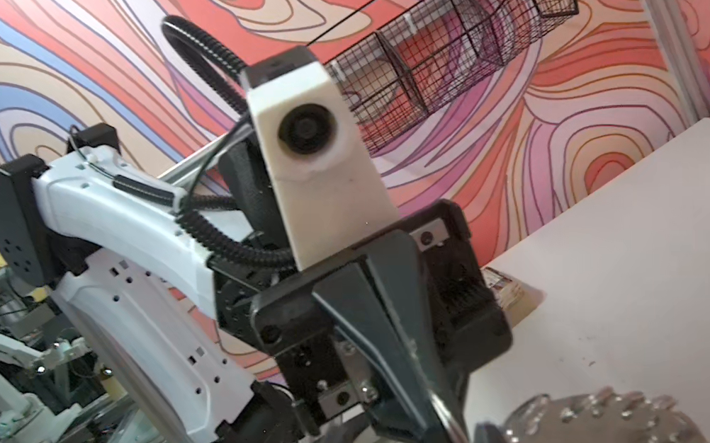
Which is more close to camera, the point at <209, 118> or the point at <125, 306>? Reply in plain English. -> The closer one is the point at <125, 306>.
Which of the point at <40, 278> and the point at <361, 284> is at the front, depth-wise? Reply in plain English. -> The nearer one is the point at <361, 284>.
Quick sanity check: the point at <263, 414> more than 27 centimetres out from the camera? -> Yes
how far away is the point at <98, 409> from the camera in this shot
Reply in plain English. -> Estimated at 121.0 centimetres.
